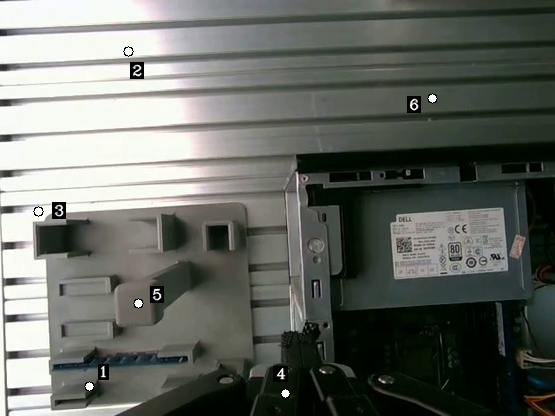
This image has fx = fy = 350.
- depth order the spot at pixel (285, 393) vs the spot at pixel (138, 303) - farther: The spot at pixel (138, 303).
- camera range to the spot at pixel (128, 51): 38.3cm.
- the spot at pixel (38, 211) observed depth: 37.7cm.
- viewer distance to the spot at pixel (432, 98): 38.7cm.
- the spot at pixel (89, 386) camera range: 35.5cm.
